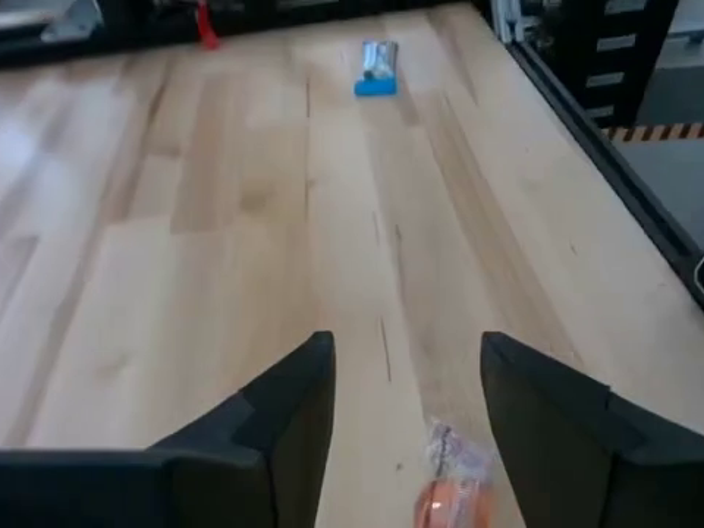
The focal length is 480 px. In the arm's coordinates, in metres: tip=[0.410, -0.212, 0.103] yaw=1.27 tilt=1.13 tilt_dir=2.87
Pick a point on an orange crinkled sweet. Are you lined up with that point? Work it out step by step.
Orange crinkled sweet: pixel (448, 496)
Where the gripper would land if lowered straight down: (407, 504)
Offset right in the image ≈ 0.015 m
Offset up in the image ≈ 0.003 m
Image right, in the arm's axes = (cos(yaw), sin(yaw)) = (cos(1.27), sin(1.27)) = (0.296, 0.955)
Image up, in the arm's axes = (-sin(yaw), cos(yaw)) = (-0.955, 0.296)
Move = offset right × image right + offset up × image up = 0.015 × (0.296, 0.955) + 0.003 × (-0.955, 0.296) = (0.002, 0.015) m
Goal = tip + move = (0.410, -0.212) + (0.002, 0.015) = (0.412, -0.197) m
Length of the move = √(0.002² + 0.015²) = 0.015 m
Lined up (within 0.02 m)? 0.015 < 0.02, so yes
